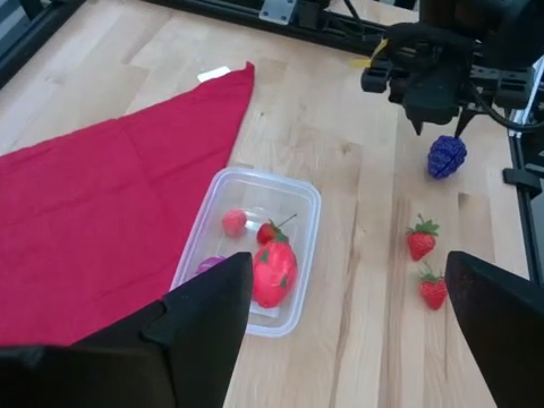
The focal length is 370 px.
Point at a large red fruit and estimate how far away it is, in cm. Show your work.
Pixel: (274, 260)
Edge pixels: (275, 238), (275, 306)
Size in pixels = 306 − 238 = 68 px
Physical size ≈ 6.8 cm
Distance = focal length × physical size ÷ size in pixels = 370 × 6.8 ÷ 68 = 37.0 cm
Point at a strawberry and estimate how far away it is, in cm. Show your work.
Pixel: (421, 234)
Edge pixels: (410, 251), (432, 222)
Size in pixels = √((432 − 410)² + (251 − 222)²) = 36 px
Physical size ≈ 4.4 cm
Distance = focal length × physical size ÷ size in pixels = 370 × 4.4 ÷ 36 = 45.2 cm
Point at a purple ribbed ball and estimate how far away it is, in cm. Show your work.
Pixel: (448, 151)
Edge pixels: (440, 178), (452, 137)
Size in pixels = √((452 − 440)² + (178 − 137)²) = 43 px
Physical size ≈ 5.9 cm
Distance = focal length × physical size ÷ size in pixels = 370 × 5.9 ÷ 43 = 50.8 cm
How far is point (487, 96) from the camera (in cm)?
38.4
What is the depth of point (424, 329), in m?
0.405
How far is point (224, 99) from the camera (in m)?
0.527
